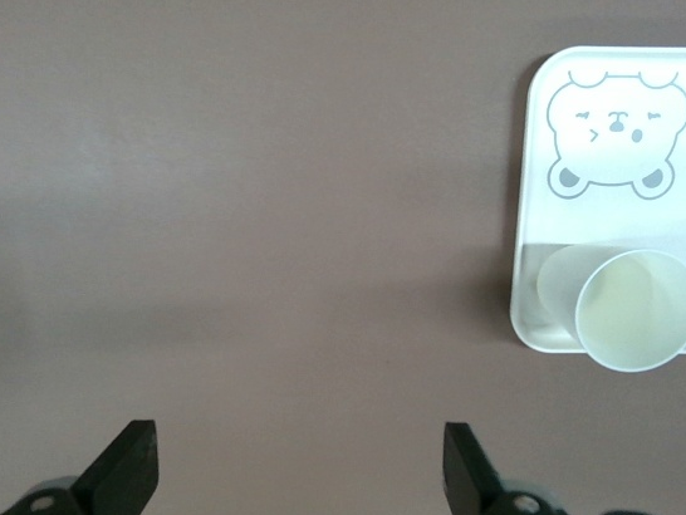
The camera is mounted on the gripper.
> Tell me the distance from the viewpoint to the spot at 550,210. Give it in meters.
0.363 m
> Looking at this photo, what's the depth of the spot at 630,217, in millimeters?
367 mm
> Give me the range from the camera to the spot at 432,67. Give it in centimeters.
34.7 cm
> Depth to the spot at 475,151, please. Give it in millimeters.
358 mm
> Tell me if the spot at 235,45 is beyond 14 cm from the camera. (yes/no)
Yes
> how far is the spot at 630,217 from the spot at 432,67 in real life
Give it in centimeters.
18.5 cm
